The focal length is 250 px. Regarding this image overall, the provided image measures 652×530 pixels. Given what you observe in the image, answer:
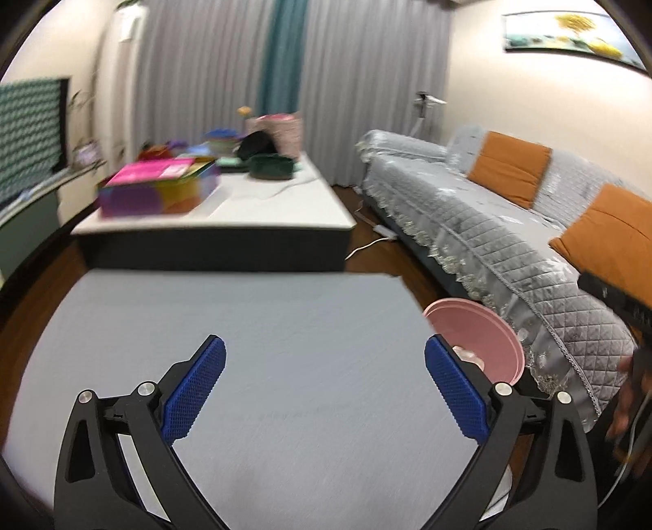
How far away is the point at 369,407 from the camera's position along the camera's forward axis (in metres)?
0.256

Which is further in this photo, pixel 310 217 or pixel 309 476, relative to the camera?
pixel 310 217

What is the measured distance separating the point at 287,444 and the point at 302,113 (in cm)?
222.8

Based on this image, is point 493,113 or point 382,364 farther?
point 493,113

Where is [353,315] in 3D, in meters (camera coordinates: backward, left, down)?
(-0.388, -0.043, 0.078)

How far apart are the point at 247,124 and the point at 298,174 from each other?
324 mm

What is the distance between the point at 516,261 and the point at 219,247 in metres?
0.750

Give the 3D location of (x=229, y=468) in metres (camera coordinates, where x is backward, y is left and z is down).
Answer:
(-0.172, 0.094, 0.197)

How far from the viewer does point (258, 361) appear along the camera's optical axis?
11.55 inches

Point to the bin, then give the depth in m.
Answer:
(477,334), 0.504 m

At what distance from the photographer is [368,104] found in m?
1.892

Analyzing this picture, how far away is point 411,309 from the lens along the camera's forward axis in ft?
1.365

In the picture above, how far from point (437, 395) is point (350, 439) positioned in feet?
0.427

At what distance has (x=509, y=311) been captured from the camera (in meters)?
0.581

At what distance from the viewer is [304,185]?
25.40 inches

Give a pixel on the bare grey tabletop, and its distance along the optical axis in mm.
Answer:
(245,326), 338 mm

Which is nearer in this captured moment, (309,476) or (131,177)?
(309,476)

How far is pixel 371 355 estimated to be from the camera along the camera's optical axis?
0.324m

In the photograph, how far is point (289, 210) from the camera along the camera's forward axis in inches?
18.44
